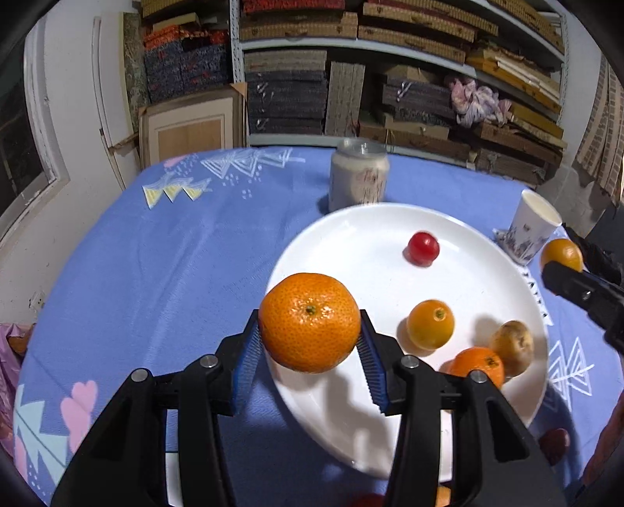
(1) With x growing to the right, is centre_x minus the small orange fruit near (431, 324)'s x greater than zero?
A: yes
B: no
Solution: B: no
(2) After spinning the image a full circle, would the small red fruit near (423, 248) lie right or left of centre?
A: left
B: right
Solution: B: right
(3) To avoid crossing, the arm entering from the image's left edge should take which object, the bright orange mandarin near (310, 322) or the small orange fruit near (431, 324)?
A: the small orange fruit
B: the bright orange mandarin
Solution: B: the bright orange mandarin
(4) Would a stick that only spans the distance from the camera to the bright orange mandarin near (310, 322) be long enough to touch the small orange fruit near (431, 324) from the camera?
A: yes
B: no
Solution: B: no
